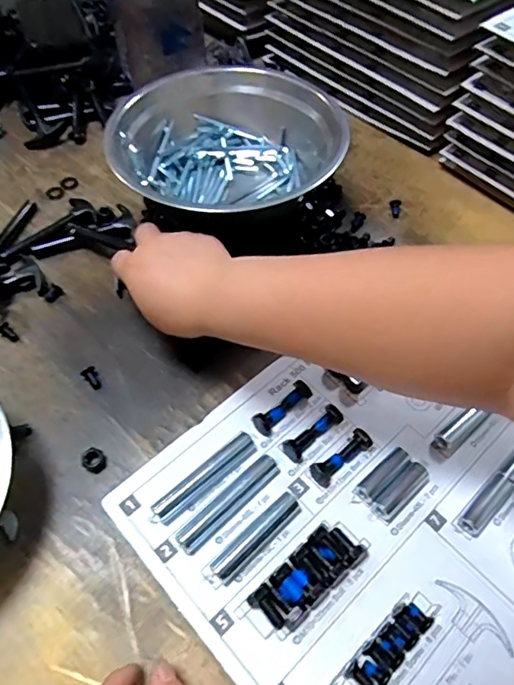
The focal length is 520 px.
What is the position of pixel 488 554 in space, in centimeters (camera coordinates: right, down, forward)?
(16.3, 14.9, 36.9)

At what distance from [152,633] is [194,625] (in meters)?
0.028

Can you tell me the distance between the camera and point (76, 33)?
0.611 m

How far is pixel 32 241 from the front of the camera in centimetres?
52.1

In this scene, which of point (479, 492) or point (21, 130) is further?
point (21, 130)

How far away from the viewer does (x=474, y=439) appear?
1.344ft

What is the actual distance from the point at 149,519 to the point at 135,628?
0.069m

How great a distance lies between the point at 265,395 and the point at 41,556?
20.2cm

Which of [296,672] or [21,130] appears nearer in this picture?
[296,672]

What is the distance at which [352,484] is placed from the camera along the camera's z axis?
0.393 metres

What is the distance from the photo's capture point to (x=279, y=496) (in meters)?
0.387

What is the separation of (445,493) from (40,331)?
0.366 meters

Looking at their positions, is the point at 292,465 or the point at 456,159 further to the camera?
the point at 456,159

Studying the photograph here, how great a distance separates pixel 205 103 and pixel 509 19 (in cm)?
29.3

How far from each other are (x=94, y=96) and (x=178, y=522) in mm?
520

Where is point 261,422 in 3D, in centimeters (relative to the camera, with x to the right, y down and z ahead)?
(0.4, 6.2, 40.7)

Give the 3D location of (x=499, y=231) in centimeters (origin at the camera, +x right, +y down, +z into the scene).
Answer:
(25.5, -11.7, 55.1)

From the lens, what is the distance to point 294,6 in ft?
2.123

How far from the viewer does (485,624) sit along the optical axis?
1.125 feet

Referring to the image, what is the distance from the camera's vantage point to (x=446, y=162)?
23.85 inches

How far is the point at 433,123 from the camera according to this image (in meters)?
0.587

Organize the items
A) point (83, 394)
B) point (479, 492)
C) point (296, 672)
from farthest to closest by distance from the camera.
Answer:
1. point (83, 394)
2. point (479, 492)
3. point (296, 672)

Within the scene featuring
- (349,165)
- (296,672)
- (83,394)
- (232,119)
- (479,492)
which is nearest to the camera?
(296,672)
